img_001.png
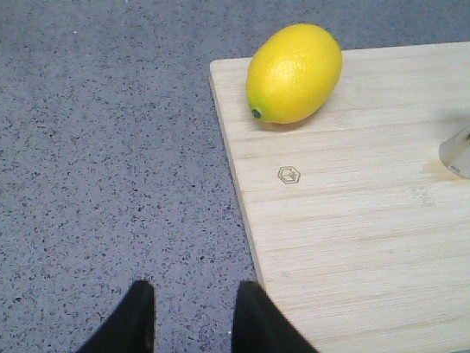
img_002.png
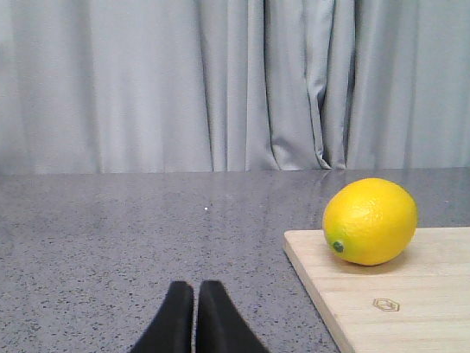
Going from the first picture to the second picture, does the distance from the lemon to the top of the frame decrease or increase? Increase.
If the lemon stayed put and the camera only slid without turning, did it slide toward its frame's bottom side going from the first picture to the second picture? No.
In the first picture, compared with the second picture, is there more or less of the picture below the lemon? More.
